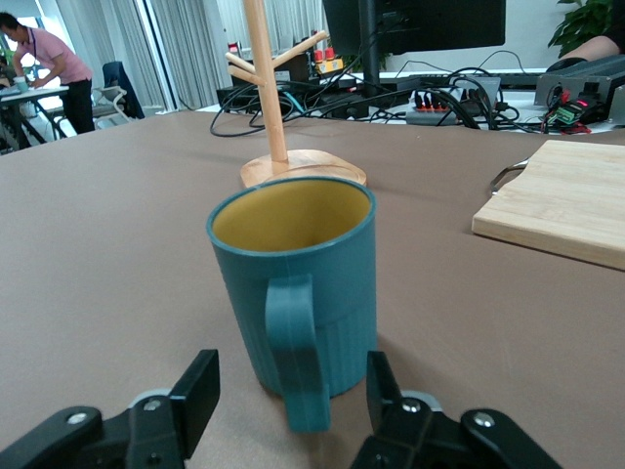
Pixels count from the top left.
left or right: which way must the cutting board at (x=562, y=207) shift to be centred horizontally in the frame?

Left.

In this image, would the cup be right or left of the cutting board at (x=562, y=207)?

Left.

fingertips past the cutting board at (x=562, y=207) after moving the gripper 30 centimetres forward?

Yep.

